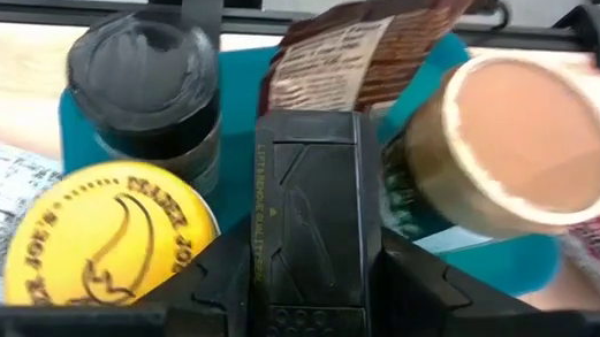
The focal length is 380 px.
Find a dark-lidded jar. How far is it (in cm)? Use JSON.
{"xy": [142, 59], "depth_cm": 10.7}
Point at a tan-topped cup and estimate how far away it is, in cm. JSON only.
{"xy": [502, 147], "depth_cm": 10.7}
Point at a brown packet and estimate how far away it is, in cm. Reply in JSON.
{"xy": [341, 78], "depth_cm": 13.5}
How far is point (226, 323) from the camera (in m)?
0.06
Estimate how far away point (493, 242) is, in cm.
15.3
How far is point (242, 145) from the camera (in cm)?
19.8
